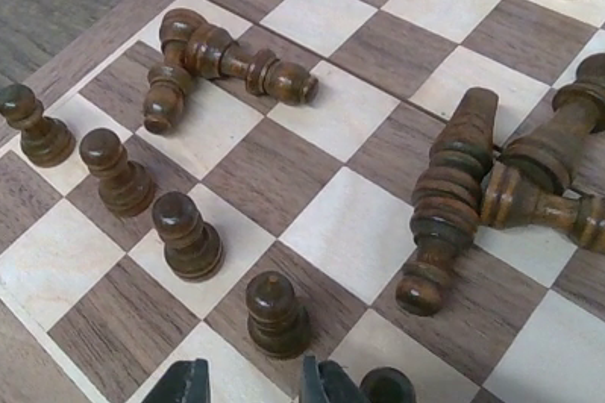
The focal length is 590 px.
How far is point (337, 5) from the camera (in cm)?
20.6
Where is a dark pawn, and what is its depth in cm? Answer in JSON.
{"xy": [44, 135], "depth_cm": 18.1}
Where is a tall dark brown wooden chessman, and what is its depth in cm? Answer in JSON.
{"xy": [446, 199], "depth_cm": 14.2}
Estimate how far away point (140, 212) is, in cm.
17.2
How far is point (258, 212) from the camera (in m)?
0.17
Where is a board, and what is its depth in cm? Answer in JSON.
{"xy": [576, 358], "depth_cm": 13.2}
